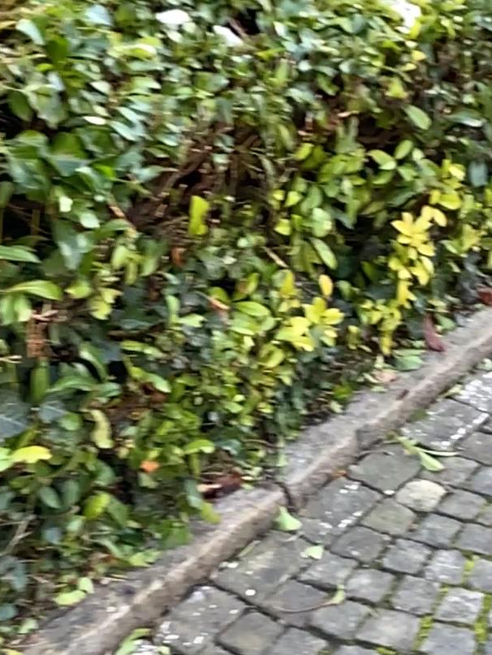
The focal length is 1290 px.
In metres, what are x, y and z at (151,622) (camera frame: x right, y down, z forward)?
(-0.17, 0.53, 2.34)

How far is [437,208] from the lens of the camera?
315 cm

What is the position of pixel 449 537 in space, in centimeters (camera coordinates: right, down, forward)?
(40, 41, 253)

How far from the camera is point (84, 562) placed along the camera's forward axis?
2409 mm

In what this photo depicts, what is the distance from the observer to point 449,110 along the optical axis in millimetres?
3157

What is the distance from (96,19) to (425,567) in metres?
1.20

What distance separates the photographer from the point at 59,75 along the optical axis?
2.29m

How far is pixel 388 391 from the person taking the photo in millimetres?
3002

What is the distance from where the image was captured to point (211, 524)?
255 cm

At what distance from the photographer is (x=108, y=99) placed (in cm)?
236

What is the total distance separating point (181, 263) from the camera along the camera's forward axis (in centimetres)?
252

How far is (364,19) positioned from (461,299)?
0.82 m

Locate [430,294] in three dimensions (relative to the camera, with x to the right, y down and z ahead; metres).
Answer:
(0.46, -0.08, 3.16)

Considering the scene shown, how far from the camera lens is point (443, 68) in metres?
3.13
